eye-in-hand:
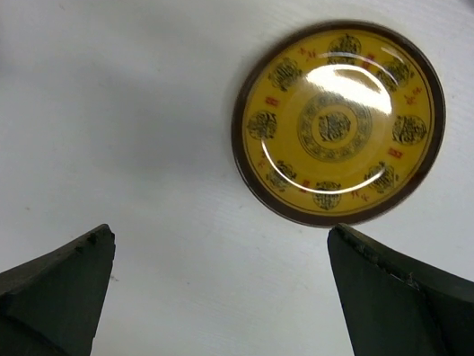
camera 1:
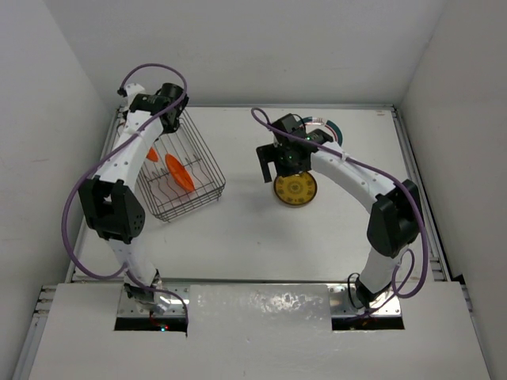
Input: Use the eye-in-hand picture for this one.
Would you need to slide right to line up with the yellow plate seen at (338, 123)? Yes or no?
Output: Yes.
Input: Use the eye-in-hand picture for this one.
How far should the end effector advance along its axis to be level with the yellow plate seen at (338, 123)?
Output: 12.1 centimeters.
